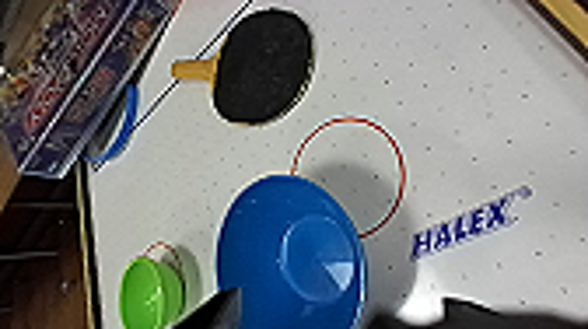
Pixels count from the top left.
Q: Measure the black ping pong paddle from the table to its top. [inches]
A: It stands 0.8 inches high.
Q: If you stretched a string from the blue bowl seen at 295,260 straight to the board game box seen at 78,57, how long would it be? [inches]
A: Roughly 20.4 inches.
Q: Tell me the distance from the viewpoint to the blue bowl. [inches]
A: That's 13.1 inches.
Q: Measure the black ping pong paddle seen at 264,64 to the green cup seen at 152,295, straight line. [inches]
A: They're about 14.6 inches apart.
